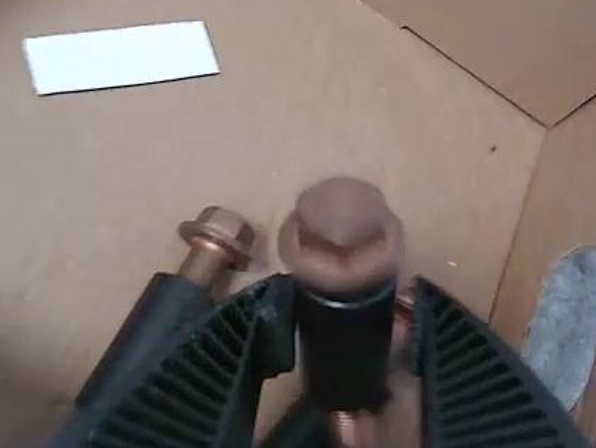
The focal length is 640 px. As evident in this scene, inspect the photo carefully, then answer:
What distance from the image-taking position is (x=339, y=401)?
5.48 inches

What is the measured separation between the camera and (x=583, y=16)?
18.7 cm

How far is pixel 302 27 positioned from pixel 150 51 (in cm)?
5.2

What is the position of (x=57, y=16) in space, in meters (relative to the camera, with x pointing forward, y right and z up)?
(0.186, -0.068, 0.059)

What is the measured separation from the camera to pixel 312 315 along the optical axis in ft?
0.377

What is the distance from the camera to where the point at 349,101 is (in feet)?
0.688

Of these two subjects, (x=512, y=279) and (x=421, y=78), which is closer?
(x=512, y=279)

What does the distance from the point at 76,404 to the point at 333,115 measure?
0.363 ft

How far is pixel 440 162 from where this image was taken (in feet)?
0.700

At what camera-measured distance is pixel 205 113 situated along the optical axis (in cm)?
19.2

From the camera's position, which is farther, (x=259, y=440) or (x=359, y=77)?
(x=359, y=77)

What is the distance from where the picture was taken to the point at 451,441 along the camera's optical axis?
8.7 cm

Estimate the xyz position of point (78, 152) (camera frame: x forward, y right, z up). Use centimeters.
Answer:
(17.6, -5.8, 1.9)

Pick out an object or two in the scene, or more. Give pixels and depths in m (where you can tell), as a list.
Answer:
- cardboard box (568,3): 0.186 m
- sleeved bolt (340,233)

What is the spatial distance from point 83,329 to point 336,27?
0.126 metres

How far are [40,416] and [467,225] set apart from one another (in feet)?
0.437

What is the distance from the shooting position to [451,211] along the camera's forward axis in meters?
0.209

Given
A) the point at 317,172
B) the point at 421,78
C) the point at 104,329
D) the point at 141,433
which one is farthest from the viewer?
the point at 421,78
